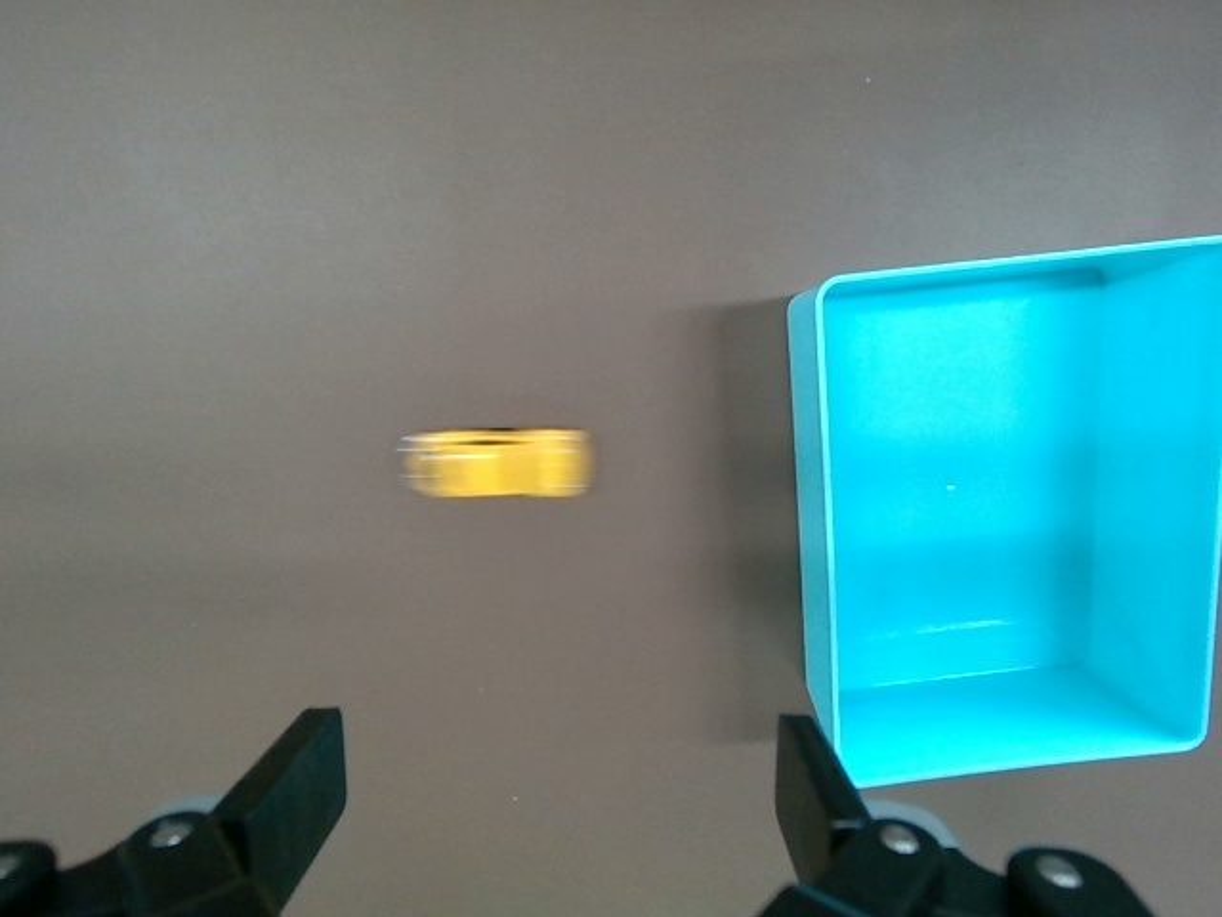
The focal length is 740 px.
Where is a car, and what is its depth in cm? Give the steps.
Position in the image: (497, 465)
Edges: (403, 463), (592, 463)
Span in pixels = 592 - 403 = 189 px
True span ≈ 13.2 cm
Distance = focal length * true span / span in pixels = 740 * 13.2 / 189 = 51.7 cm
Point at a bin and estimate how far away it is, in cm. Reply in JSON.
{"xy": [821, 574], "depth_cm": 44.2}
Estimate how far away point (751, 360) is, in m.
0.510
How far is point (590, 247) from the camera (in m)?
0.492
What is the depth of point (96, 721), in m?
0.551
